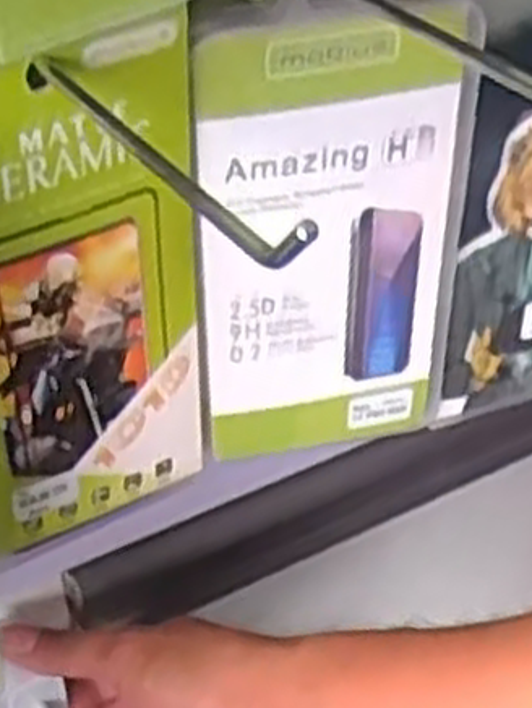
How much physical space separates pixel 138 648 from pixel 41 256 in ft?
0.727

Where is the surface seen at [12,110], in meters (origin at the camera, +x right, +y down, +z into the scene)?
(-0.068, -0.064, 0.336)

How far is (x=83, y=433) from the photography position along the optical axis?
414 mm

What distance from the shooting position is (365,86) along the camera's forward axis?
38.7 cm

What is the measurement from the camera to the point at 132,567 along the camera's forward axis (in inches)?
23.39

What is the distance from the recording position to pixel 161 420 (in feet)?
1.418

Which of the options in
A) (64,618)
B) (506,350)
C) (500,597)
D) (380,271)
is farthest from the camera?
(500,597)

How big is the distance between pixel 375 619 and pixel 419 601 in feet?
0.107

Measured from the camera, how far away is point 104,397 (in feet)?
1.346

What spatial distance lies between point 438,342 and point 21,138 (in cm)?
18.5

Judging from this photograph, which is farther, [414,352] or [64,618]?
[64,618]

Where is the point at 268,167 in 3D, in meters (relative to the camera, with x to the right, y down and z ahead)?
(0.000, -0.057, 0.394)

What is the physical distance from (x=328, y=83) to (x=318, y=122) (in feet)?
0.039

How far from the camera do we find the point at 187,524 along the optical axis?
59.9cm

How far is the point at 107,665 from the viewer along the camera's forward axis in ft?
1.728

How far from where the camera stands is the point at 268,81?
0.379 meters

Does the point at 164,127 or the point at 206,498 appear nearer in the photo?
the point at 164,127

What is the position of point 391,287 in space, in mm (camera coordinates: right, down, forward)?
(43, -22, 436)

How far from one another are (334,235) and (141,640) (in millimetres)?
210

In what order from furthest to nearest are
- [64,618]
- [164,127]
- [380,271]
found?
[64,618] > [380,271] > [164,127]

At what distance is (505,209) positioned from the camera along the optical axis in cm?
45.1

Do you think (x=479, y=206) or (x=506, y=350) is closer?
(x=479, y=206)

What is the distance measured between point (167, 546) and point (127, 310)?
0.757 feet
